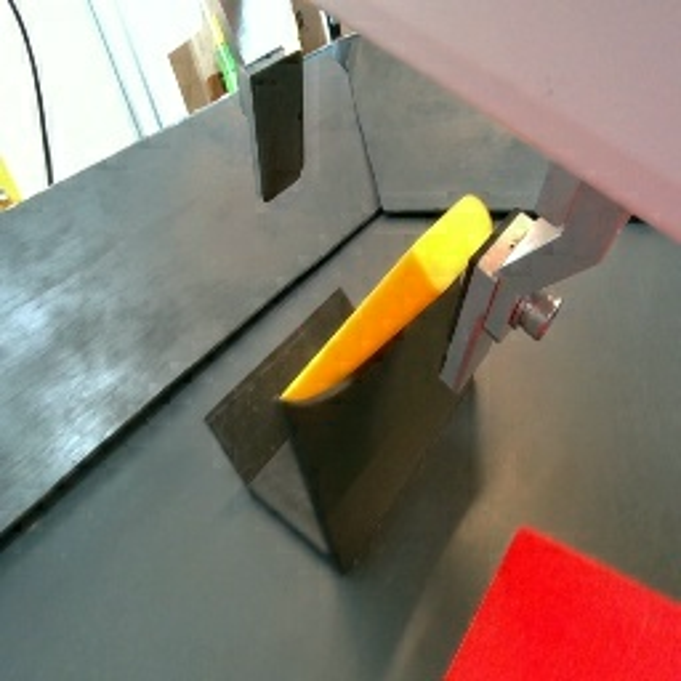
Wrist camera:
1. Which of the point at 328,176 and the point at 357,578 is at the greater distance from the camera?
The point at 328,176
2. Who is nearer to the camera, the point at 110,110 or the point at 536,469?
The point at 536,469
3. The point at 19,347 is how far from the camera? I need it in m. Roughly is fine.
0.33 meters
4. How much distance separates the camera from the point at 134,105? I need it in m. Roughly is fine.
0.50 meters
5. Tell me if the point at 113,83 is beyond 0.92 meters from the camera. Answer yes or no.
No
